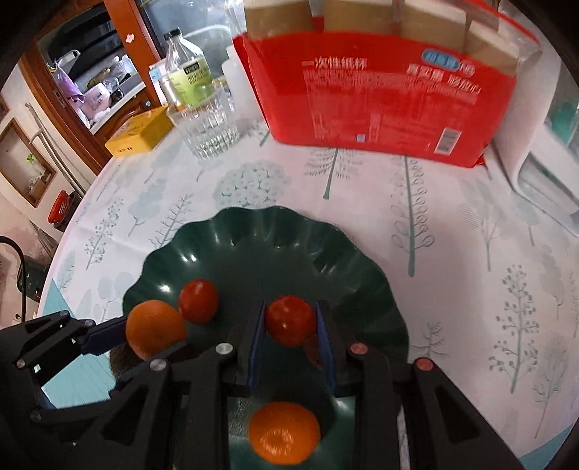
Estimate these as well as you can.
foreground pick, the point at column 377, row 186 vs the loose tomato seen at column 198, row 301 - the loose tomato seen at column 198, row 301
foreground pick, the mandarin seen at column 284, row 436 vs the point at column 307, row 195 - the mandarin seen at column 284, row 436
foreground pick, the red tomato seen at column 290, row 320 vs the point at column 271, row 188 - the red tomato seen at column 290, row 320
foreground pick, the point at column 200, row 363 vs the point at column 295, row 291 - the point at column 200, row 363
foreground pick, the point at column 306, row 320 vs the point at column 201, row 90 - the point at column 306, row 320
